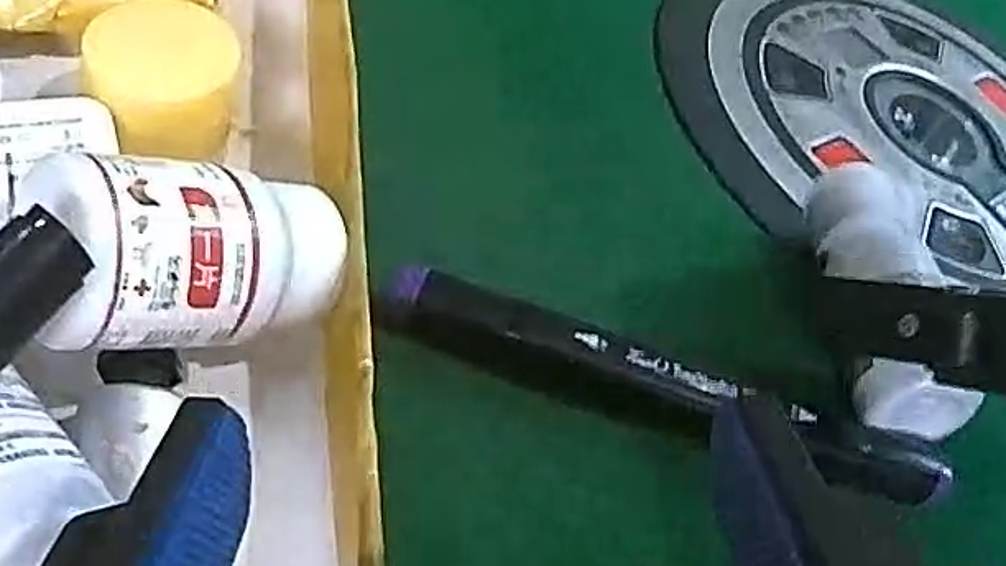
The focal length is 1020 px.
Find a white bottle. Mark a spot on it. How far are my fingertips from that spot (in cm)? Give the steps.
Where the fingertips would meet: pixel (475, 426), depth ≈ 13.1 cm
White bottle: pixel (201, 252), depth ≈ 17.0 cm
Ahead = object depth − fingertip depth = 17.0 − 13.1 = 3.9 cm
Right of the fingertips ≈ -4.7 cm
Down from the fingertips ≈ -1.9 cm
Total distance = √(ahead² + right² + down²) = √(3.9² + (-4.7)² + (-1.9)²) = 6.4 cm
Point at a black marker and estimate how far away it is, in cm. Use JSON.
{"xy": [447, 311], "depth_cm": 23.1}
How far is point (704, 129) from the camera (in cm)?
32.3
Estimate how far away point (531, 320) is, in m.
0.233
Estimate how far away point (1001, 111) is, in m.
0.389
